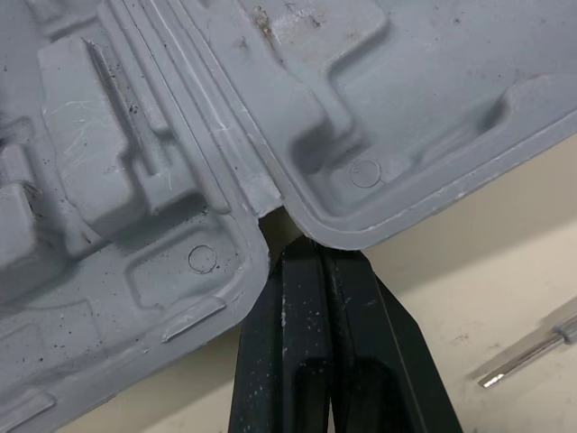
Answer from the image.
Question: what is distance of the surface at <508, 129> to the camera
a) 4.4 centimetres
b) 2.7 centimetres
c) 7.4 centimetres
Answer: c)

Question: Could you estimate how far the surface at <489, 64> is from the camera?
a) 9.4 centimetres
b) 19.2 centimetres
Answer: a)

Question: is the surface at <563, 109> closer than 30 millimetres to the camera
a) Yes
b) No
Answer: b)

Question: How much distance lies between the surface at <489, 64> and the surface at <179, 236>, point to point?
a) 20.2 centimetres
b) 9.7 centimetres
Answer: b)

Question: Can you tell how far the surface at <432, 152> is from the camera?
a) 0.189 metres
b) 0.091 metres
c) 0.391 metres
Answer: b)

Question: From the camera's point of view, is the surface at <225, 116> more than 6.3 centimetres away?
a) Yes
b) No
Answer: a)

